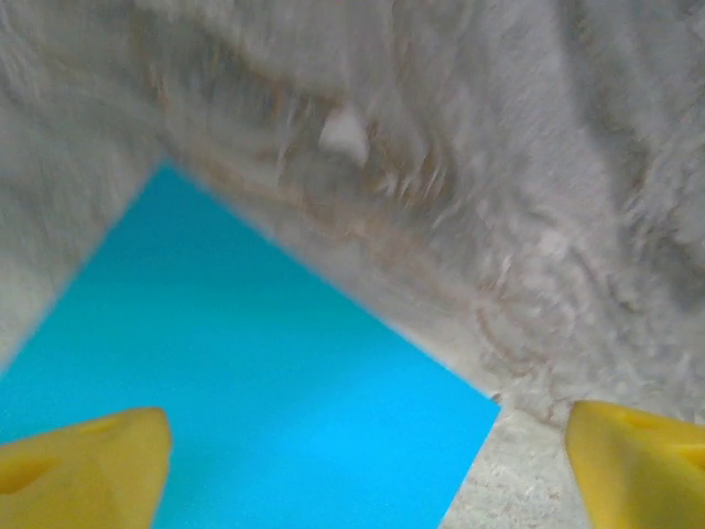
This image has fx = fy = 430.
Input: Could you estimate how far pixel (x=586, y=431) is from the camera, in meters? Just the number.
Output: 0.086
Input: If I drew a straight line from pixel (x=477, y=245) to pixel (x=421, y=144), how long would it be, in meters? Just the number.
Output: 0.056
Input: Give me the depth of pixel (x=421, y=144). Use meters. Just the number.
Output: 0.188
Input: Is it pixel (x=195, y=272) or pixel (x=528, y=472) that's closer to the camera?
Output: pixel (x=195, y=272)
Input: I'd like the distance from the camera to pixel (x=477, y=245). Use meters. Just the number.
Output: 0.208
